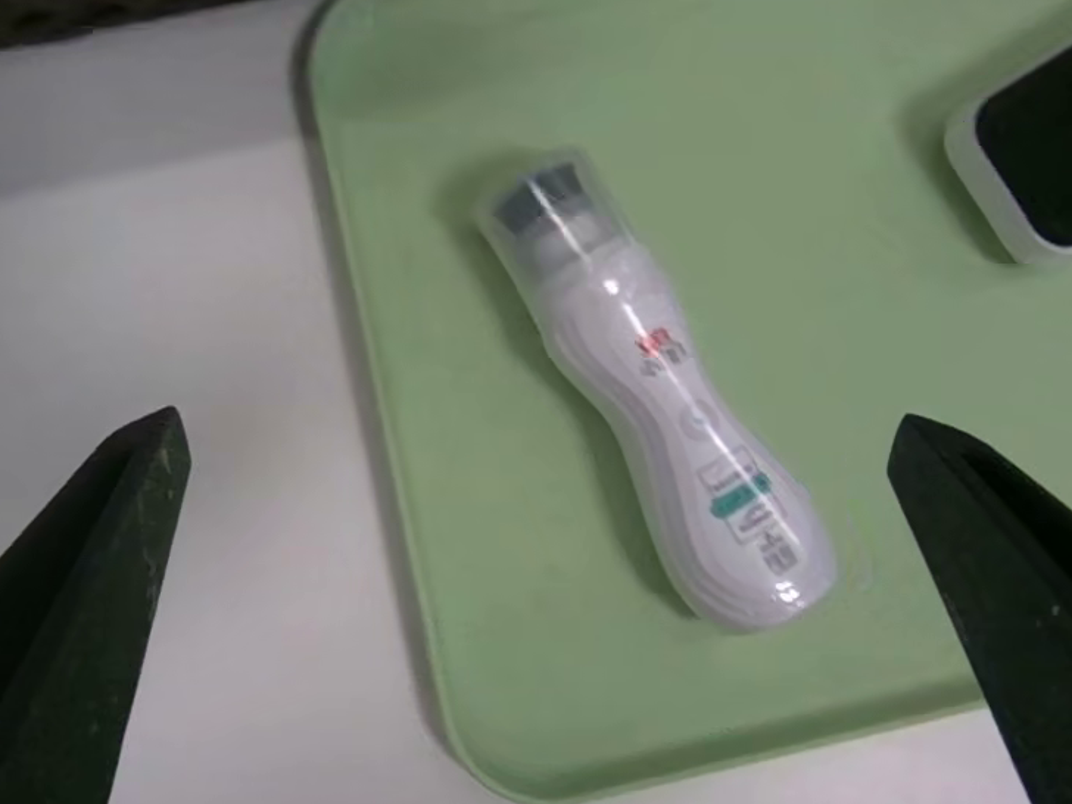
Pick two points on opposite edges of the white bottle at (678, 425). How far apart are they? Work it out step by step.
Physical size ≈ 14.9 cm
Endpoints: (539, 167), (785, 622)
Apparent size = √((785 − 539)² + (622 − 167)²) = 517 px
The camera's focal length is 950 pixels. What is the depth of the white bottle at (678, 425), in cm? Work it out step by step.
Depth = focal length × physical size ÷ apparent size = 950 × 14.9 ÷ 517 = 27.4 cm
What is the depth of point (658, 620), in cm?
30.5
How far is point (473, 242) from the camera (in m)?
0.308
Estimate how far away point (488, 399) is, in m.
0.306
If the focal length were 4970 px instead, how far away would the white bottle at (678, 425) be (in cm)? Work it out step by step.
Depth = focal length × physical size ÷ apparent size = 4970 × 14.9 ÷ 517 = 143.2 cm
